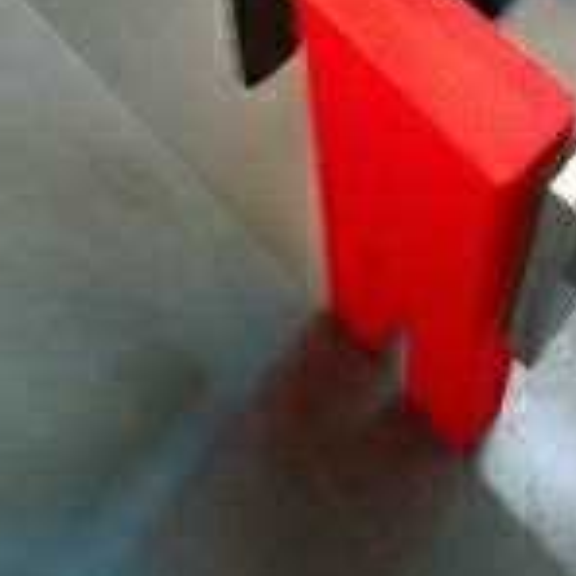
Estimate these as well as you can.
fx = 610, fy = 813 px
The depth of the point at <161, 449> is 12.6 centimeters.
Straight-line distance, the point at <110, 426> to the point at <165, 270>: 5.9 centimeters.
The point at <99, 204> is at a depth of 18.8 centimeters.
